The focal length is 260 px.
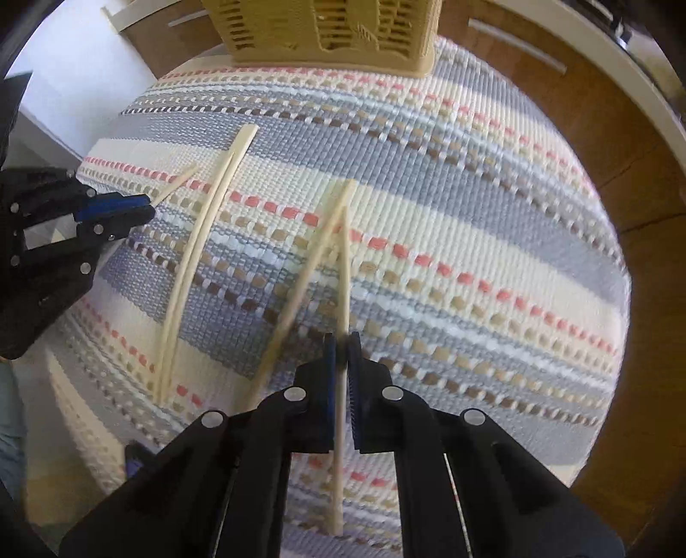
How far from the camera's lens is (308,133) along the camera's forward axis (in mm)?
151

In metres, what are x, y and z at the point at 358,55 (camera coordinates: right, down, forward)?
(0.013, -0.168, 0.145)

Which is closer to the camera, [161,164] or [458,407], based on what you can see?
[458,407]

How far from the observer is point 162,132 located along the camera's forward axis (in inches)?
6.58

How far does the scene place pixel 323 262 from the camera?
13.6cm

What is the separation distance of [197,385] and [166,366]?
0.087 feet

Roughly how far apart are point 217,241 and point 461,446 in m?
0.155

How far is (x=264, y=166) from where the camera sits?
0.149 m

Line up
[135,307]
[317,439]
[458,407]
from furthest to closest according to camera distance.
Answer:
[135,307]
[458,407]
[317,439]

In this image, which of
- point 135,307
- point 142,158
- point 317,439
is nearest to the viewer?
point 317,439

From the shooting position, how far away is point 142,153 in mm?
165

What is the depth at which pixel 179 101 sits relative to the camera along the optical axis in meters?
0.173

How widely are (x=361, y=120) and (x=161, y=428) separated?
0.246 m

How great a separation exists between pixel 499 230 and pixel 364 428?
0.128 meters

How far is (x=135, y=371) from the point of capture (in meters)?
0.135

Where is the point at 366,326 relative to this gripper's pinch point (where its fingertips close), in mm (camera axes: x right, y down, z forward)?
(11, -13, 1)

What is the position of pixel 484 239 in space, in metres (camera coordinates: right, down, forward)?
(0.080, -0.022, 0.132)

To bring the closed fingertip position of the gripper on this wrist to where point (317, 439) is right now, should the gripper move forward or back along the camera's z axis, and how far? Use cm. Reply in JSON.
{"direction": "back", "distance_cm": 6.3}

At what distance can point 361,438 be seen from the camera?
2.66 inches

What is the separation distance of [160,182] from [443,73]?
0.240 m

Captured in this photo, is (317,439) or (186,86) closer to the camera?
(317,439)

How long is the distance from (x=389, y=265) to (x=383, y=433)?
85mm

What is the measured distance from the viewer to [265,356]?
13.1 centimetres

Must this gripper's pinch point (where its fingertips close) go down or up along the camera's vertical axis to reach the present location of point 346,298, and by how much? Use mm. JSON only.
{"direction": "up", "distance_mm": 27}

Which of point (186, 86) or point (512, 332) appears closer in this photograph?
point (512, 332)

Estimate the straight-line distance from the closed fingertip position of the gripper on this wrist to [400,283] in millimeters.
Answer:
45

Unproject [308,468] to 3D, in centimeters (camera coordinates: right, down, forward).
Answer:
(-1.9, 10.5, 11.9)
